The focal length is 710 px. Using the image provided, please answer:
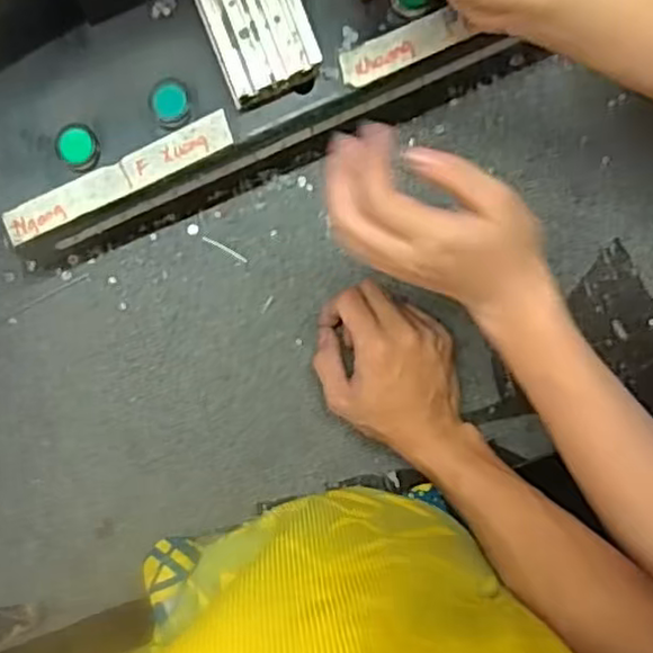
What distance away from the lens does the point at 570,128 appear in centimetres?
62.2

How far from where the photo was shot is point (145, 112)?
50.3 centimetres

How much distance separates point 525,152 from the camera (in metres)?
0.618

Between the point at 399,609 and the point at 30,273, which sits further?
the point at 30,273

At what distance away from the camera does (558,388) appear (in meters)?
0.503

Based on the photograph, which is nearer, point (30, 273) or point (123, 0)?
point (123, 0)

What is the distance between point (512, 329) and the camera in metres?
0.490

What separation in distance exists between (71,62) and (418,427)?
354mm

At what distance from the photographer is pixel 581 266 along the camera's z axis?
62.1cm

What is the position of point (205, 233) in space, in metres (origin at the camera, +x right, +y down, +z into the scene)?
(-0.100, -0.072, 0.585)

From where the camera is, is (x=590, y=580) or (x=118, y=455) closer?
(x=590, y=580)

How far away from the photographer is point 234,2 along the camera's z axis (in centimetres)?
49.0

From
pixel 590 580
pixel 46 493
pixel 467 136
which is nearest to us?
pixel 590 580

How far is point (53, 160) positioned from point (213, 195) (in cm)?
13.7

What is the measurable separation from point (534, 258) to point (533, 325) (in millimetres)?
42

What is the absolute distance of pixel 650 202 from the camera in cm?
62.3

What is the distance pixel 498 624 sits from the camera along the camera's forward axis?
1.281 feet

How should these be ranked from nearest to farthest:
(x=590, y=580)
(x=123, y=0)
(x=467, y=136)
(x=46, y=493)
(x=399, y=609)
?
(x=399, y=609)
(x=590, y=580)
(x=123, y=0)
(x=46, y=493)
(x=467, y=136)

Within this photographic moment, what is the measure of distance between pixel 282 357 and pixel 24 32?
297 mm

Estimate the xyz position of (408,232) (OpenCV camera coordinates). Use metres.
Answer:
(0.043, -0.050, 0.447)

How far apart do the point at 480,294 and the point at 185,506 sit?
11.34 inches

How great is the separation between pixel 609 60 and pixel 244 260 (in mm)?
263

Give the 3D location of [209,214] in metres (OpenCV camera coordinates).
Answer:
(-0.096, -0.086, 0.586)
